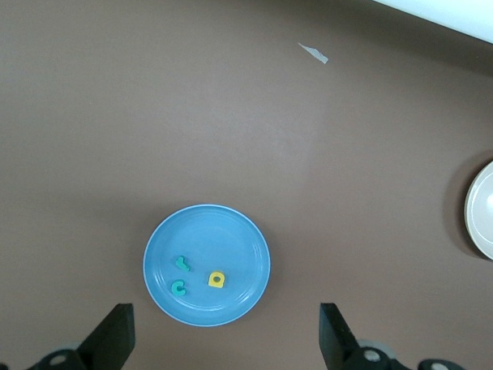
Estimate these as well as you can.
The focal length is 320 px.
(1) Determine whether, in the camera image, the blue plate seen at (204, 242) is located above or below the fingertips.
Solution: above
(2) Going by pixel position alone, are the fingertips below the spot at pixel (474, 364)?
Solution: no
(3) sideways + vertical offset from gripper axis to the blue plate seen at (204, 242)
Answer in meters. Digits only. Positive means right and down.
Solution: -0.059, 0.050
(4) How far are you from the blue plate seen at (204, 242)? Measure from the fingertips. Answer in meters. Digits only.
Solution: 0.349
